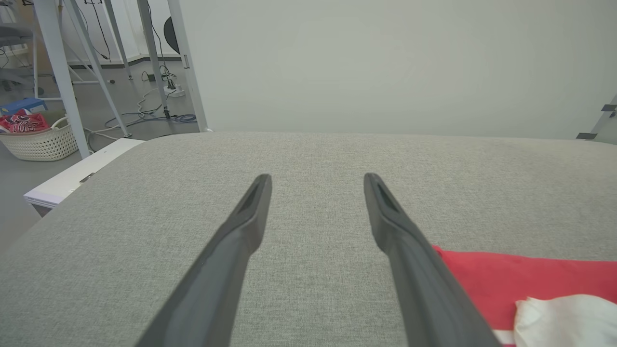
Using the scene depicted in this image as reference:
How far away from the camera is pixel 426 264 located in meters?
0.063

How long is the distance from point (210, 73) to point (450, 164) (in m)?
0.611

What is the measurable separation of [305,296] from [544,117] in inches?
32.97

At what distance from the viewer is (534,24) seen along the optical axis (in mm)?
505

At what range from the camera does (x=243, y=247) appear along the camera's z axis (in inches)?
2.85

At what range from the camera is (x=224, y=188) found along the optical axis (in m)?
0.303

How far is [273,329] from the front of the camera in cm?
17.5

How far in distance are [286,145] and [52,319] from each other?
32.7cm

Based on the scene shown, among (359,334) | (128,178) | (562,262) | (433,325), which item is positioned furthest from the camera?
(128,178)

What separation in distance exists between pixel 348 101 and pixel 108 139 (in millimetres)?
1294

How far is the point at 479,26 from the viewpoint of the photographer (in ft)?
1.702

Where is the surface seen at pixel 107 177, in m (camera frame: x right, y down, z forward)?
(-0.305, 0.019, 0.347)

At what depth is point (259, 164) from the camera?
0.348 m

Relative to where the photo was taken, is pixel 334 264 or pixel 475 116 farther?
pixel 475 116

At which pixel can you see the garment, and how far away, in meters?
(506, 274), 0.193 meters

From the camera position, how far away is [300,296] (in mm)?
195

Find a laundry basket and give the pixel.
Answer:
[40, 142]

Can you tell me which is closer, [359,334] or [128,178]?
[359,334]

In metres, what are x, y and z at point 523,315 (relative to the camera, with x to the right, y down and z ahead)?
(0.163, 0.114, 0.166)
